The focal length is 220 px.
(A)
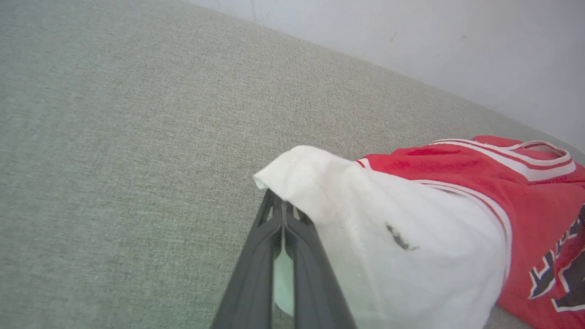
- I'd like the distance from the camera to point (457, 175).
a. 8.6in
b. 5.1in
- b
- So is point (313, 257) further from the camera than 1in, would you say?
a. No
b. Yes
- b
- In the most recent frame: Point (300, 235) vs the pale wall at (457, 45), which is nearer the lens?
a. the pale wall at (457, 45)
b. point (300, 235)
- b
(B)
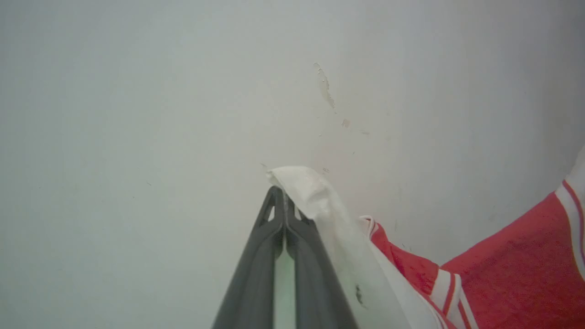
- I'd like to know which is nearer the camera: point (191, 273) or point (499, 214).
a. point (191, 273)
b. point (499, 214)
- a
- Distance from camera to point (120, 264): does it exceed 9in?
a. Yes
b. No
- a
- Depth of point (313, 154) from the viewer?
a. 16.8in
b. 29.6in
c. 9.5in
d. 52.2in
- a
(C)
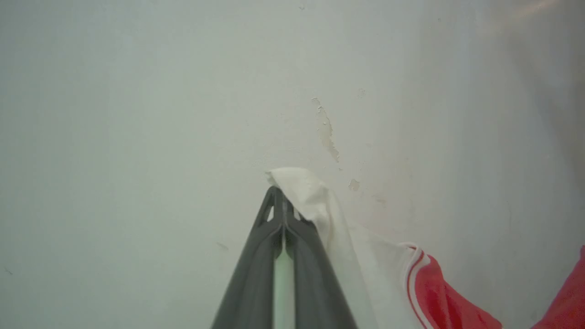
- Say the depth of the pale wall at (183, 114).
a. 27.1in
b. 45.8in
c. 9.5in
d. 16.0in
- c
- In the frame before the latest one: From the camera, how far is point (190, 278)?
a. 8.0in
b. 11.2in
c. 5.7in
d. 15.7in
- d
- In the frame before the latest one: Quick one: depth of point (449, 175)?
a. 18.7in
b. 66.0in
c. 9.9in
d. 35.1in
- a
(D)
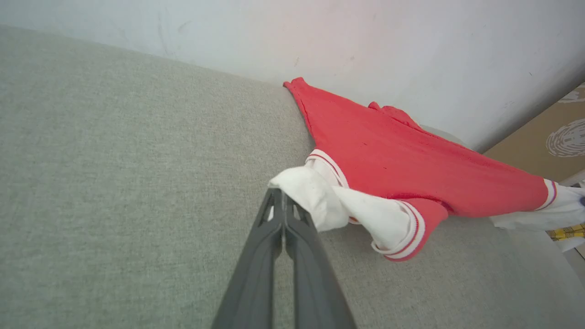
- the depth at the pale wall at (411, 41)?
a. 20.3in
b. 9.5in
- a
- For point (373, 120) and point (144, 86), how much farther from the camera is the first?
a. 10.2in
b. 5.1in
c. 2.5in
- b
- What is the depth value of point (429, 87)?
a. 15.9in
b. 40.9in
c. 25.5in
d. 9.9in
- c
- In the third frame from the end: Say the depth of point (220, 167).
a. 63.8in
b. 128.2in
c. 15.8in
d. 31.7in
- c
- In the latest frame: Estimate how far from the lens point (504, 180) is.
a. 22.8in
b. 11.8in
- b
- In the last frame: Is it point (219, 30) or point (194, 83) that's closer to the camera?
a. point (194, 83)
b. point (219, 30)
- a
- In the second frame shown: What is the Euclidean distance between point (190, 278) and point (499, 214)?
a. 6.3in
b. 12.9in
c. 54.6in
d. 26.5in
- d
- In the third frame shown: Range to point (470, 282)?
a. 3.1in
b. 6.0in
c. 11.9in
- c
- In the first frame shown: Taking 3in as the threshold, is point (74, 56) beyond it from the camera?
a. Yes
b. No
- a
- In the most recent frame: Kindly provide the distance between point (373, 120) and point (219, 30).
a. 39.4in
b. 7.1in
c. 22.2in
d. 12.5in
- d
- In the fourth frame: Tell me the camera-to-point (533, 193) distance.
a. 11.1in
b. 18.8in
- a
